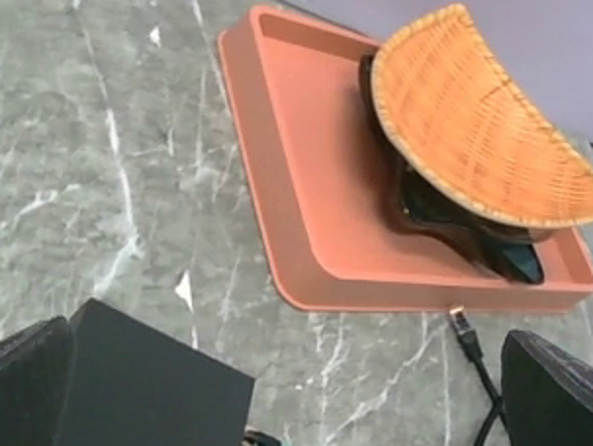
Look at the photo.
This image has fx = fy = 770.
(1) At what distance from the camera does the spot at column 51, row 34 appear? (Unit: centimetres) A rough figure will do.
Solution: 48 cm
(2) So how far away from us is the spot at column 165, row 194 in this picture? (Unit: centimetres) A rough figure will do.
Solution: 47 cm
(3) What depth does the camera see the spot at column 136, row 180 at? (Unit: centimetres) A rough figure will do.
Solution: 46 cm
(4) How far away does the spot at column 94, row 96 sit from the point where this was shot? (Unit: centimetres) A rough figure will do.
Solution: 48 cm
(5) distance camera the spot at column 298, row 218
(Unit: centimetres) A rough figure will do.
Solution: 48 cm
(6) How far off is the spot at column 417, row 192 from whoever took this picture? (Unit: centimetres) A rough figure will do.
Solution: 53 cm
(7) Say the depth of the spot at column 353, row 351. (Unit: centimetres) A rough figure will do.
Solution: 50 cm
